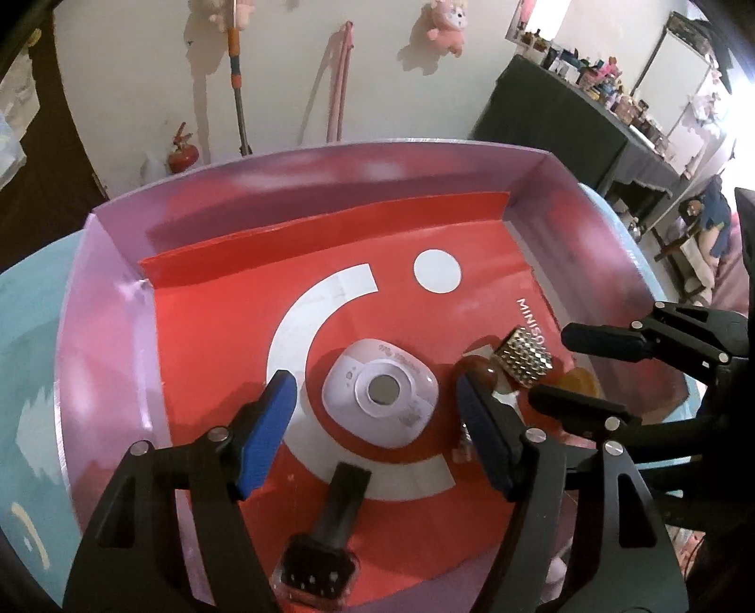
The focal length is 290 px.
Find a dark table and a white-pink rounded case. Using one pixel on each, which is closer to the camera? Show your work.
Dark table: at (566, 114), depth ≈ 76.5 cm
White-pink rounded case: at (380, 392), depth ≈ 12.3 cm
Comparison: 12.3 < 76.5
Closer to the camera: white-pink rounded case
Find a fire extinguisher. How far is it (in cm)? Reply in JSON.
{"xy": [182, 153], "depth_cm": 79.2}
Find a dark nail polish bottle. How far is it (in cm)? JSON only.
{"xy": [326, 542], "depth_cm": 9.0}
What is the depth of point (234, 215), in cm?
14.0
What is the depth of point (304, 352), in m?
0.149
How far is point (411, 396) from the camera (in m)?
0.123
